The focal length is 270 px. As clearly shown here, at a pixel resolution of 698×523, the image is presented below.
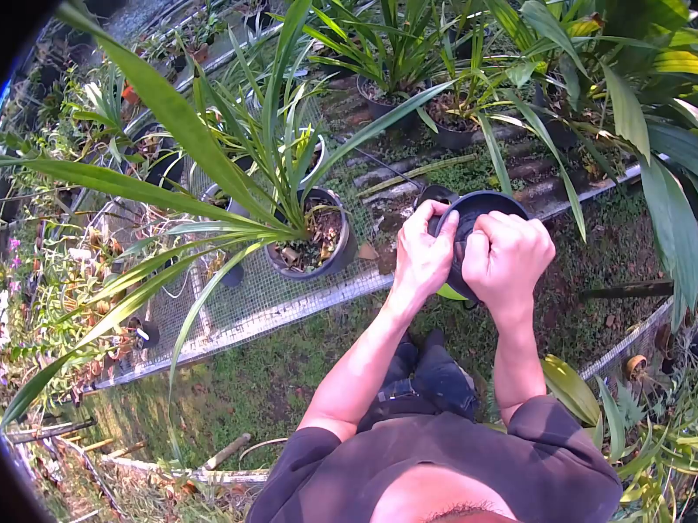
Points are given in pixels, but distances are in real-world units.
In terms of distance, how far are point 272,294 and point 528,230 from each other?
2.377 ft

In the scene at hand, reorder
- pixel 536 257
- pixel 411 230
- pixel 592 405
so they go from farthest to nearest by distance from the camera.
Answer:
pixel 592 405 > pixel 411 230 > pixel 536 257

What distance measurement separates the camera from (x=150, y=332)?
0.812 metres

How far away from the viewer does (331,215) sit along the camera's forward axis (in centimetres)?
65.5

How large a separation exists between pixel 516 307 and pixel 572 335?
143.7 centimetres

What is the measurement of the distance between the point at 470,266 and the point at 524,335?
0.126 m

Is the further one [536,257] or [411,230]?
[411,230]

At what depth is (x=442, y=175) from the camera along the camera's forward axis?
699mm

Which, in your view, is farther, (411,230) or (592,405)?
(592,405)

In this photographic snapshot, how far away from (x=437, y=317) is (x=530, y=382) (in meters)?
1.051

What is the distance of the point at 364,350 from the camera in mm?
341

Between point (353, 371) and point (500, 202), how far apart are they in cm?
30.4

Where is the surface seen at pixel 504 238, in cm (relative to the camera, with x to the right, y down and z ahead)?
(14.3, -2.2, 21.8)

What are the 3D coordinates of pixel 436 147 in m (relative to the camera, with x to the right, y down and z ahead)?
(0.255, -0.345, 0.725)

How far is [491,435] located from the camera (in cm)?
24.1

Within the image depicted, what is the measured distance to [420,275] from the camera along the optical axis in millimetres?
295

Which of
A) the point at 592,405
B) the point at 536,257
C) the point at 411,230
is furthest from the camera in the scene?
the point at 592,405

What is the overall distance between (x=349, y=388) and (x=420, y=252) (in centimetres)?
21.4

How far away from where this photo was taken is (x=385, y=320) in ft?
1.063

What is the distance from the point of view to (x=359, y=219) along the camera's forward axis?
0.753 meters

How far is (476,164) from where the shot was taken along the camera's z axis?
0.688 m

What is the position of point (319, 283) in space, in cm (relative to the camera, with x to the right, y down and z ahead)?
(-8.7, 6.3, 77.5)
